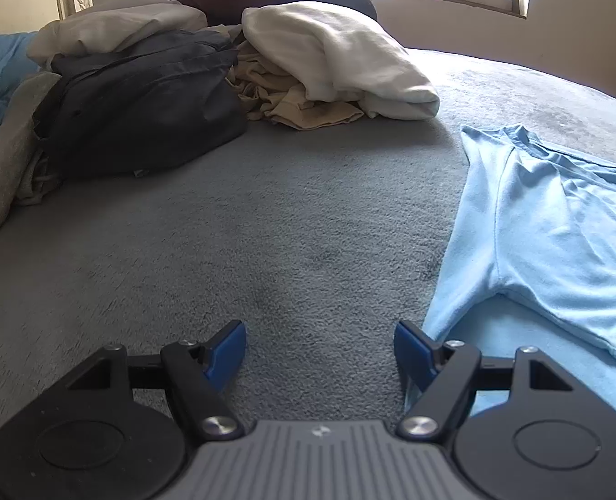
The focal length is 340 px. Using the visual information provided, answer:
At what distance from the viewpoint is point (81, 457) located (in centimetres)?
4.3

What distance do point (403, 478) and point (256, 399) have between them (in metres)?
0.10

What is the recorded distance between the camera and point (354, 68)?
12.14 inches

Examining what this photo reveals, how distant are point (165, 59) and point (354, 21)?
0.738ft

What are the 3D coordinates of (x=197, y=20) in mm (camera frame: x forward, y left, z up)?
(408, 172, 347)

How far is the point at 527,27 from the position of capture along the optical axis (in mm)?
1023

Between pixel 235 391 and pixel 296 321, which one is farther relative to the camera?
pixel 296 321

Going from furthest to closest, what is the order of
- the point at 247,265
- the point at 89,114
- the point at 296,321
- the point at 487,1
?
the point at 487,1 → the point at 89,114 → the point at 247,265 → the point at 296,321

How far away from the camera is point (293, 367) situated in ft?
0.49

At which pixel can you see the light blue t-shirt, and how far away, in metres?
(558,232), 0.200 metres

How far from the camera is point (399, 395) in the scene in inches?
5.37

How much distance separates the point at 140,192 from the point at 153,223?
2.14 inches

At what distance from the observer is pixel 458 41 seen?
1180mm

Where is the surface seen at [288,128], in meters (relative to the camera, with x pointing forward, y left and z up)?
(0.332, 0.021, 0.124)

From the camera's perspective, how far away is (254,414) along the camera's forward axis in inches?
5.26

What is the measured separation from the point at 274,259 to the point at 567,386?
164 millimetres

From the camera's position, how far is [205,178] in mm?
268

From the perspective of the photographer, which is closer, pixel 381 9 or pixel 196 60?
pixel 196 60
